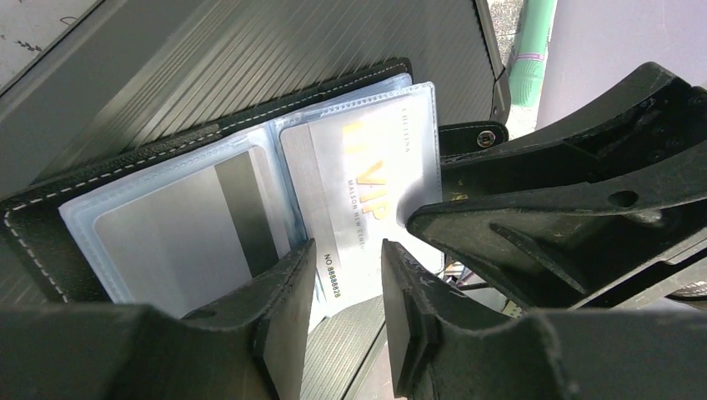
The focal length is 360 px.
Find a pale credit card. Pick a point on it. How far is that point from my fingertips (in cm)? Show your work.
Where the fingertips would meet: pixel (350, 249), depth ≈ 14.9 cm
Pale credit card: pixel (362, 156), depth ≈ 13.9 cm
Ahead = object depth - fingertip depth = 13.9 - 14.9 = -1.0 cm
Right of the fingertips ≈ 0.5 cm
Down from the fingertips ≈ -3.7 cm
Straight-line distance = sqrt(ahead^2 + right^2 + down^2) = sqrt((-1.0)^2 + 0.5^2 + (-3.7)^2) = 3.9 cm
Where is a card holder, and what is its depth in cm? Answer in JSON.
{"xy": [35, 233], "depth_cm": 8.6}
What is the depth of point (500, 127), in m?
0.198
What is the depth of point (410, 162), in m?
0.148
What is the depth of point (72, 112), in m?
0.089
